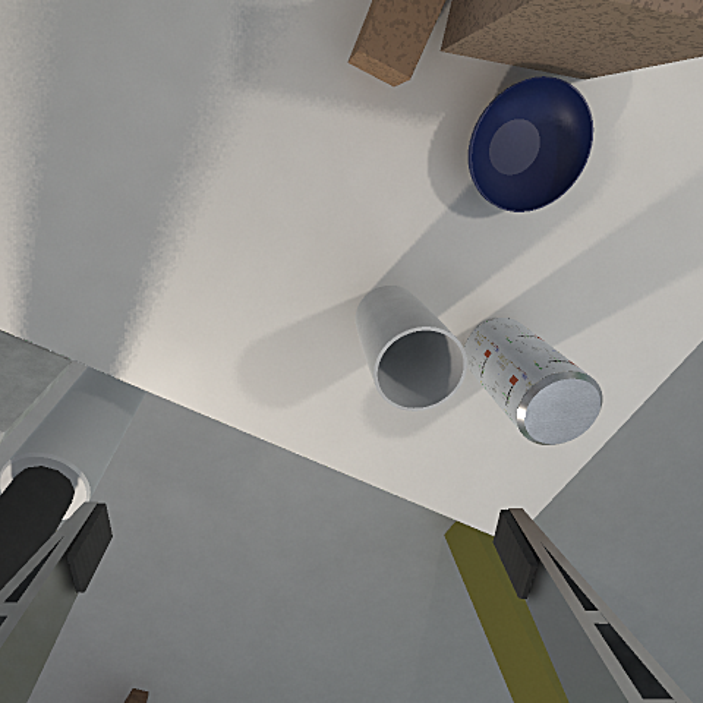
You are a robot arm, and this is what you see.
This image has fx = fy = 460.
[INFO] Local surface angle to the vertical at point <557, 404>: 90 degrees
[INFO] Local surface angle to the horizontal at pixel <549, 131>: 30 degrees
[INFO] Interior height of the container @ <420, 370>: 11.0 centimetres
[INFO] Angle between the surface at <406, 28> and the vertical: 90 degrees
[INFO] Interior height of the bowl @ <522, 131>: 2.9 centimetres
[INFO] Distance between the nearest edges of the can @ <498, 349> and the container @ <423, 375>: 4.8 centimetres
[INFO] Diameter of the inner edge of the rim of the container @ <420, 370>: 6.4 centimetres
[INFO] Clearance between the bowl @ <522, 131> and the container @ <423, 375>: 9.5 centimetres
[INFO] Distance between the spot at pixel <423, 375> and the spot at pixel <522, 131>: 21.5 centimetres
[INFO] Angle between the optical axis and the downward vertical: 26 degrees
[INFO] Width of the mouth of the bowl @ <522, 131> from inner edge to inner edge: 9.3 centimetres
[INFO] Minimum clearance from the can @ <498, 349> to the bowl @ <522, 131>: 10.2 centimetres
